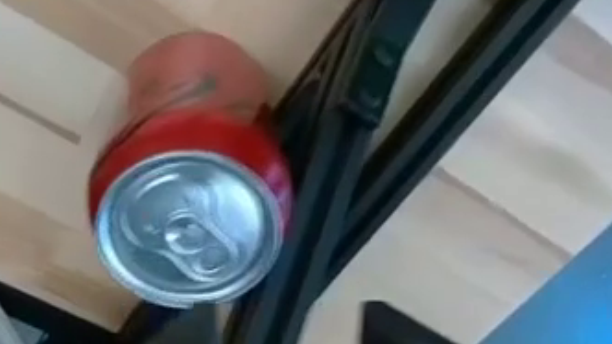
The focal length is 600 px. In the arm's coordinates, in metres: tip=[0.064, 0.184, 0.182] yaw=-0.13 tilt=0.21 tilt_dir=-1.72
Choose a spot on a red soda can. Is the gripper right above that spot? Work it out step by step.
Red soda can: at (188, 183)
Spot straight below the gripper: (269, 143)
Error right in the image ≈ -0.022 m
Error up in the image ≈ -0.006 m
Image right, in the arm's axes = (cos(yaw), sin(yaw)) = (cos(-0.13), sin(-0.13)) = (0.992, -0.130)
Image up, in the arm's axes = (-sin(yaw), cos(yaw)) = (0.130, 0.992)
Move = error right × image right + error up × image up = -0.022 × (0.992, -0.130) + (-0.006) × (0.130, 0.992) = (-0.023, -0.003) m
Target = tip + move = (0.064, 0.184) + (-0.023, -0.003) = (0.041, 0.181) m
Length of the move = √((-0.023)² + (-0.003)²) = 0.023 m
Lined up (within 0.02 m)? 0.023 ≥ 0.02, so no
